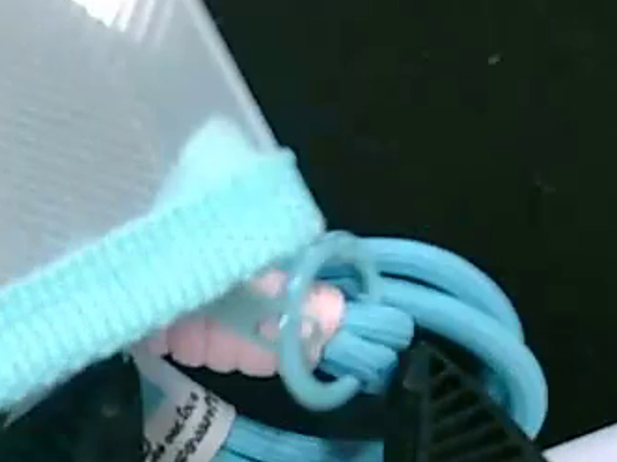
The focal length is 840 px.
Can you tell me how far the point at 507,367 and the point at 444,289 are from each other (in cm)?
1.6

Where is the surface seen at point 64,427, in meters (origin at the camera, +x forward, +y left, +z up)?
(0.107, 0.032, -0.026)

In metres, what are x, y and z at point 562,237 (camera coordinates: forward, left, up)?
(0.157, -0.046, -0.001)

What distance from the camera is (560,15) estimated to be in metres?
0.166

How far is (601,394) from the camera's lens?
6.11 inches

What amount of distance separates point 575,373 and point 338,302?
2.03 inches

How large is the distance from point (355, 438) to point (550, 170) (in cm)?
6.1

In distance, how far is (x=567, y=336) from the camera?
6.08 inches

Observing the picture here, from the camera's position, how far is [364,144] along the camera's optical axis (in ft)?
0.485

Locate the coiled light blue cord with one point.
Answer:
(470,341)

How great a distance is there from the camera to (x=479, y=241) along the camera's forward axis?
0.152 m

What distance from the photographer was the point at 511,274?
15.3 centimetres

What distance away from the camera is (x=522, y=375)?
0.135 meters

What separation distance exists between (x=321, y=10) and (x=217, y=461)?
7.9 cm

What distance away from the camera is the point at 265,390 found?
140 mm
